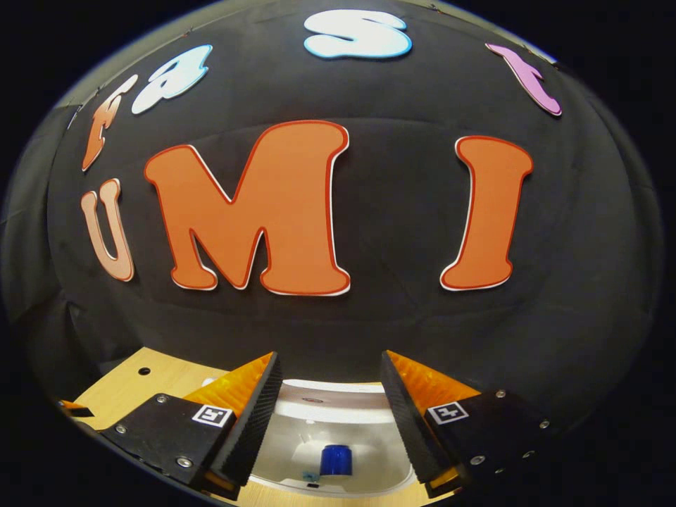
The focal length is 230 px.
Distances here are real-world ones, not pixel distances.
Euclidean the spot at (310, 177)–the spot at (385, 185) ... 9.8 centimetres
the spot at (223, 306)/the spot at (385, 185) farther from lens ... the spot at (223, 306)
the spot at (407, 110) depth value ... 23.9 centimetres
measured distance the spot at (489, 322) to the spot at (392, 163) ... 40.8 centimetres
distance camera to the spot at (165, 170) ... 25.8 centimetres
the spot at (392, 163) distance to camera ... 26.9 centimetres
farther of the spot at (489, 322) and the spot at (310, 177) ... the spot at (489, 322)
